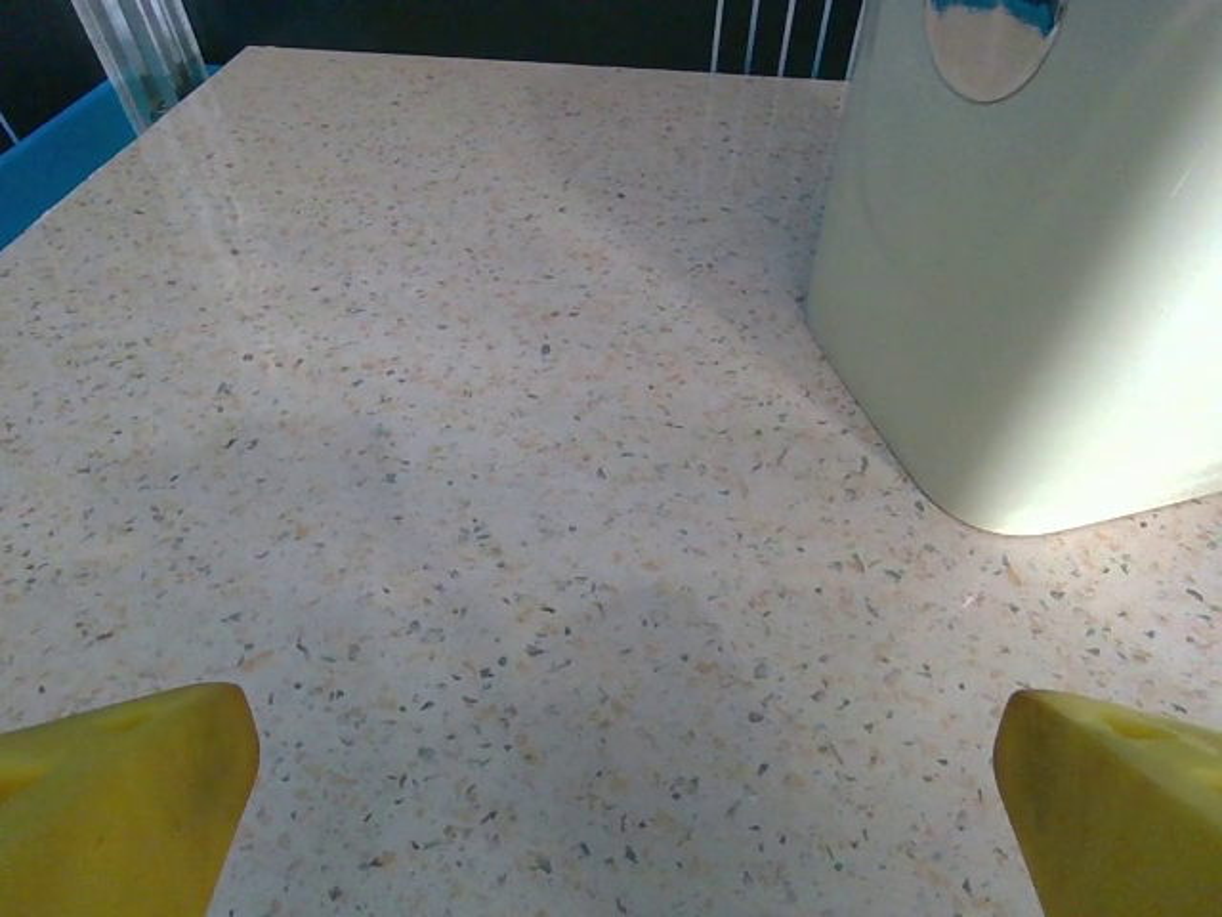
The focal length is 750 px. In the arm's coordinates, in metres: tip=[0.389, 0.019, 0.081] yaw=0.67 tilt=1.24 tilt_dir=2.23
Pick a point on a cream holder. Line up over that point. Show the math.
Cream holder: pixel (1032, 268)
Spot straight below the gripper: (608, 885)
Offset right in the picture ~ 0.086 m
Offset up in the picture ~ 0.098 m
Picture right, in the arm's axes = (cos(yaw), sin(yaw)) = (cos(0.67), sin(0.67)) = (0.784, 0.621)
Picture up, in the arm's axes = (-sin(yaw), cos(yaw)) = (-0.621, 0.784)
Move = offset right * picture right + offset up * picture up = 0.086 * (0.784, 0.621) + 0.098 * (-0.621, 0.784) = (0.007, 0.130) m
Target = tip + move = (0.389, 0.019) + (0.007, 0.130) = (0.396, 0.149) m
Distance to move = sqrt(0.007**2 + 0.130**2) = 0.130 m
Lined up already (within 0.02 m)? 0.130 >= 0.02, so no
